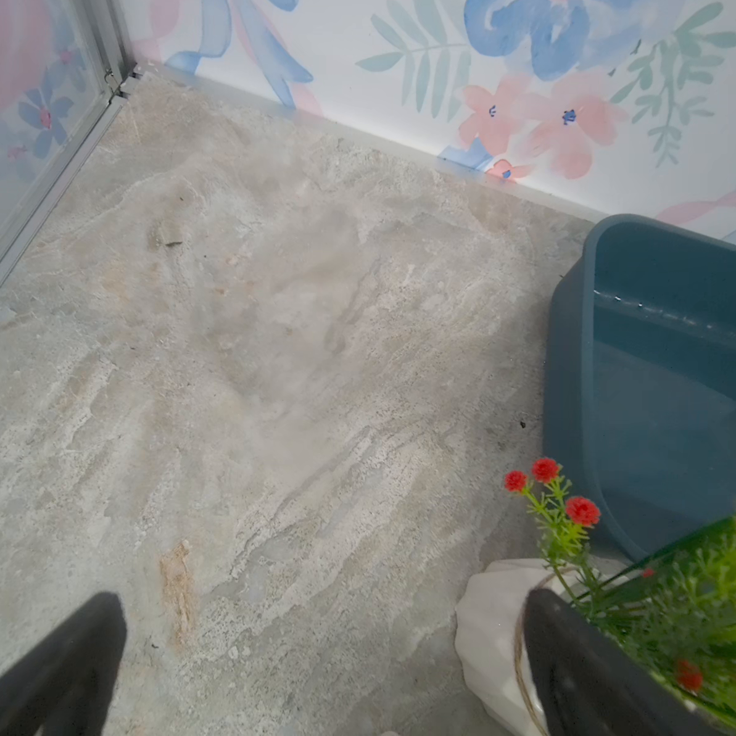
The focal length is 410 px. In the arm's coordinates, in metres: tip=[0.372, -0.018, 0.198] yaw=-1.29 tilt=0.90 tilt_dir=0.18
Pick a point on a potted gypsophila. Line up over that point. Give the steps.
Potted gypsophila: at (717, 614)
Spot straight below the gripper: (286, 585)
Offset right in the picture ≈ 0.130 m
Offset up in the picture ≈ -0.004 m
Picture right, in the arm's axes = (cos(yaw), sin(yaw)) = (cos(-1.29), sin(-1.29)) = (0.277, -0.961)
Picture up, in the arm's axes = (-sin(yaw), cos(yaw)) = (0.961, 0.277)
Move = offset right * picture right + offset up * picture up = 0.130 * (0.277, -0.961) + (-0.004) * (0.961, 0.277) = (0.032, -0.126) m
Goal = tip + move = (0.372, -0.018) + (0.032, -0.126) = (0.404, -0.144) m
Distance to move = sqrt(0.032^2 + (-0.126)^2) = 0.130 m
Lined up before the move (within 0.02 m)? 0.130 >= 0.02, so no
